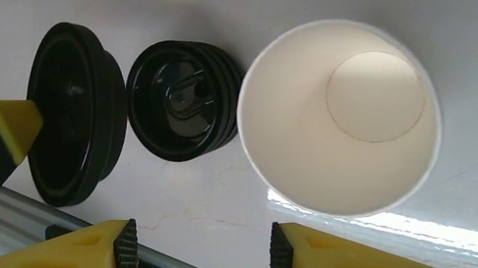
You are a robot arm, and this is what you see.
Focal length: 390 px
hmm, the cup @ (309, 121)... left of my hand or right? right
How deep is the cup @ (309, 121) relative to the fingertips, in the gripper's pointing direction? Roughly is fine. approx. 6 inches
